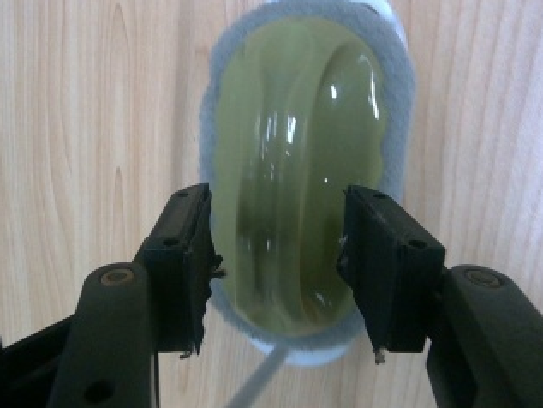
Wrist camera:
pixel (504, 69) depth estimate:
6 in.
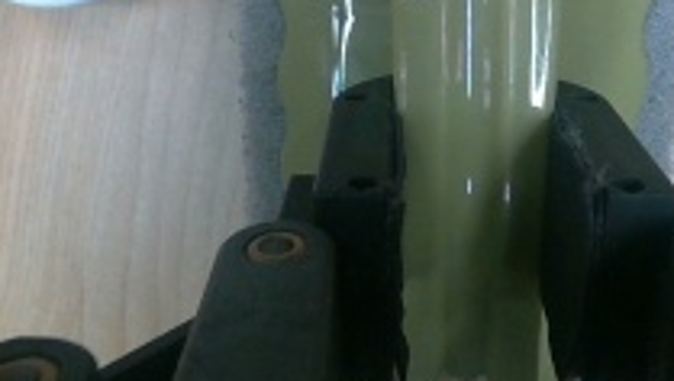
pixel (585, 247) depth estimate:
3 in.
